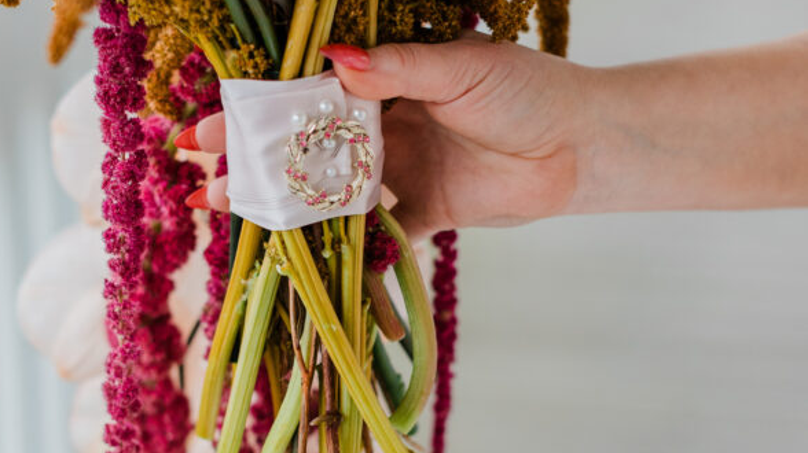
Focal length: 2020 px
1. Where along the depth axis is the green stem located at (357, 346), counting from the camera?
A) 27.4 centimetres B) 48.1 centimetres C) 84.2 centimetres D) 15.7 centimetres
C)
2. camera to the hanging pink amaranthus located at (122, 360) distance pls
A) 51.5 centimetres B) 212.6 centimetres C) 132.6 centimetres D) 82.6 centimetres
D)
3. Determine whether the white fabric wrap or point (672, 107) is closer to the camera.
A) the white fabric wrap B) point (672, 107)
A)
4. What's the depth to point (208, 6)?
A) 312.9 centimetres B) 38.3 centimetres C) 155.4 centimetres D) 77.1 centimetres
D)
